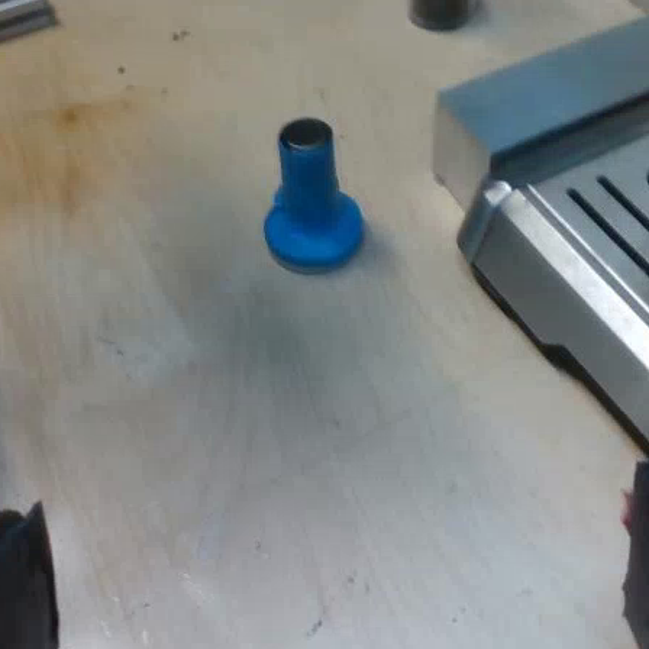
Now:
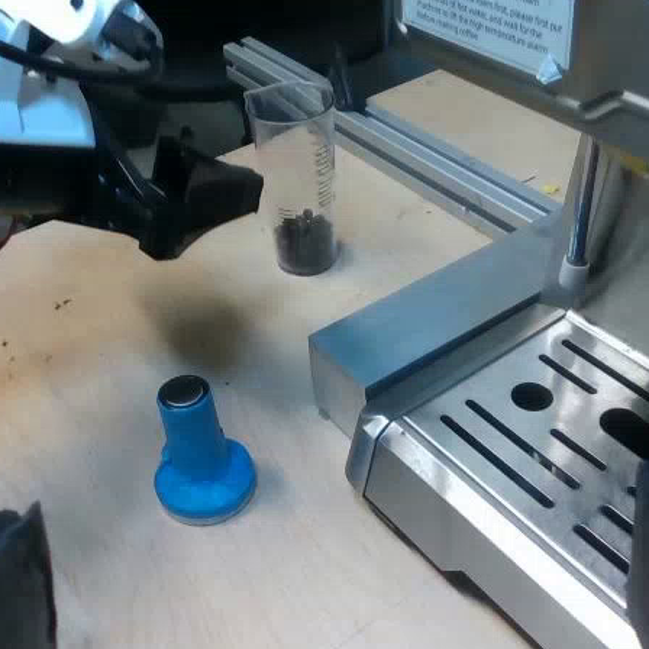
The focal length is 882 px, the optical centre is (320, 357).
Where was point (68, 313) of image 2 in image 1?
[186, 46]
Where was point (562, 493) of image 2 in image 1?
out of view
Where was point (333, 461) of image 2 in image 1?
[443, 227]
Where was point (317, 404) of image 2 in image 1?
[433, 169]
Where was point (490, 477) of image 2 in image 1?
[611, 256]
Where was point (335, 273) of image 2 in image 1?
[468, 31]
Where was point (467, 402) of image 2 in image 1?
[598, 178]
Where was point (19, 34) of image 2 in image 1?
out of view
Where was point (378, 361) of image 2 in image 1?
[510, 127]
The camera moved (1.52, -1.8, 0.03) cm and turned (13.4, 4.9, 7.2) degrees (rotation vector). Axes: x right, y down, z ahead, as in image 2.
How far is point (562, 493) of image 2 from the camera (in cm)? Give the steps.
In image 1: out of view, so can't triangulate
Estimated depth ~ 36.8 cm
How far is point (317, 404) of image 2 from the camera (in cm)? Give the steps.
In image 1: (433, 169)
Lens distortion: small
Without the rotation = (433, 169) rotated by (-13.4, -4.9, -7.2) degrees = (344, 371)
Shift in y = 371 - 404 = -33 px
Pixels from centre = 371 - 357 = 14 px
Depth = (focal length * move down - pixels from centre * move ahead) / shift = (882 * (-1.8) - 14 * 0.03) / (-33) = (-1587.6 - 0.42) / (-33) = -1588.02 / (-33) = 48.1 cm
